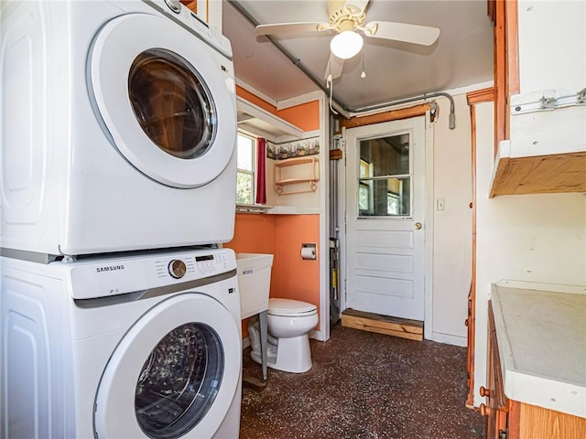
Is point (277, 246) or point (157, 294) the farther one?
point (277, 246)

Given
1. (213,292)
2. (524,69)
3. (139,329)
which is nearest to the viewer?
(524,69)

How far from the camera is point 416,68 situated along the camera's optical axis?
2410mm

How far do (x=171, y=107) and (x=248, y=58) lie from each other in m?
1.44

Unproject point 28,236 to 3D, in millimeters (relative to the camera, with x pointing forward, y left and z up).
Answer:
(856, 758, -49)

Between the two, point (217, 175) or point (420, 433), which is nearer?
point (217, 175)

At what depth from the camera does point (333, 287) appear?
3.09 m

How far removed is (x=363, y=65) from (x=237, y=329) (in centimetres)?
219

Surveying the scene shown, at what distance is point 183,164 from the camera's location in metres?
0.98

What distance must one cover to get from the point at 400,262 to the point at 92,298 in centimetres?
277

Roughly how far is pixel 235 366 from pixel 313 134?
2171 mm

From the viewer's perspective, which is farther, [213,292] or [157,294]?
[213,292]

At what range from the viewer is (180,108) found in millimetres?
1085

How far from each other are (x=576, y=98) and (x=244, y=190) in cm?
240

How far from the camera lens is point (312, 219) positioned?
9.07 ft

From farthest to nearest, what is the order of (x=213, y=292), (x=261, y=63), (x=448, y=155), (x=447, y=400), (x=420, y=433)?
(x=448, y=155)
(x=261, y=63)
(x=447, y=400)
(x=420, y=433)
(x=213, y=292)

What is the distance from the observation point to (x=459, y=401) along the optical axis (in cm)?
180

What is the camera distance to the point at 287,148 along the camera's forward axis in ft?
9.56

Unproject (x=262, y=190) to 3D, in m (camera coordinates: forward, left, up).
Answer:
(2.62, 0.27, 0.25)

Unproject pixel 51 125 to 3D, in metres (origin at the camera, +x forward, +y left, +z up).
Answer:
(0.78, 0.63, 0.25)

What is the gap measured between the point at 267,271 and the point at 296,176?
46.1 inches

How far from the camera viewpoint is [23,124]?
0.90 metres

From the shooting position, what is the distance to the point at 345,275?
3.30m
